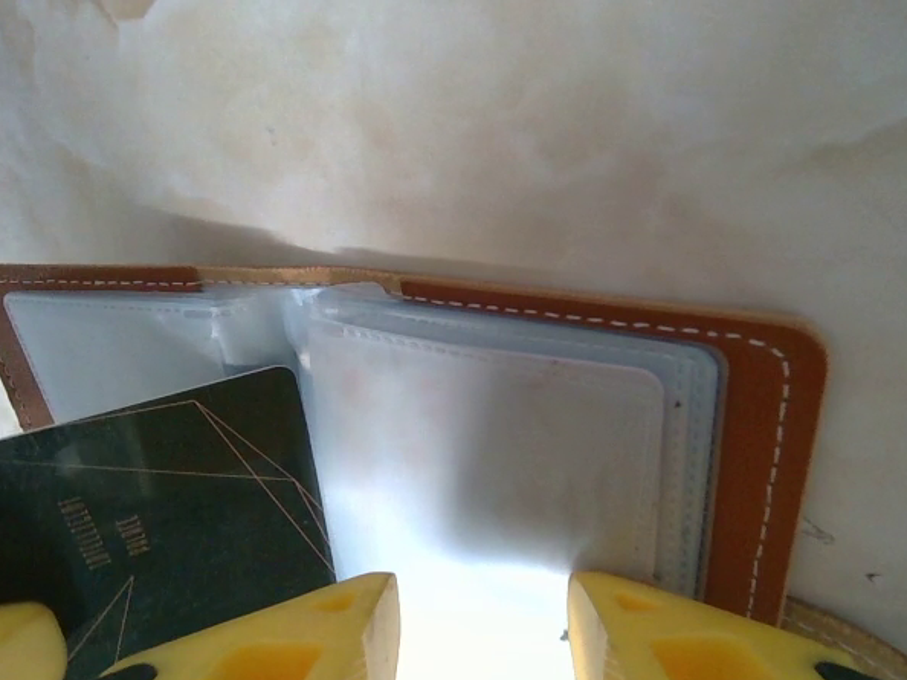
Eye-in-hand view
**Along the direction of approach, how far does the wallet seen at (498,427) lie ahead of the tips?**
0.006m.

**Need to align with the wallet seen at (498,427): what's my horizontal and vertical correction?
A. right by 0.002m and down by 0.028m B. right by 0.002m and up by 0.028m**
B

